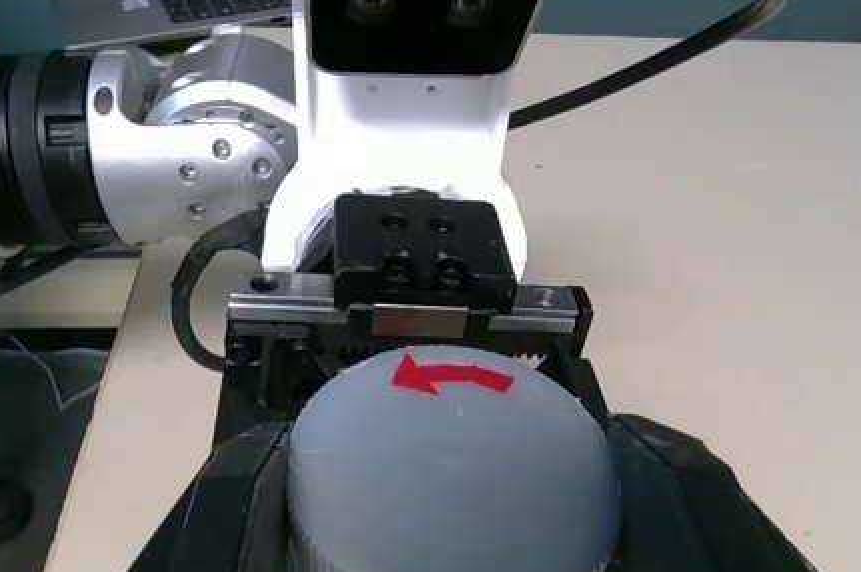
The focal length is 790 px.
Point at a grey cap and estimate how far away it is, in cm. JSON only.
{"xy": [453, 495], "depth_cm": 11.3}
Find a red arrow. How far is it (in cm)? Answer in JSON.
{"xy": [419, 379], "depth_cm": 12.8}
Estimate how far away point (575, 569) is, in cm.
10.9
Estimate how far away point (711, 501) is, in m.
0.099
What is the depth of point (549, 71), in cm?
64.2
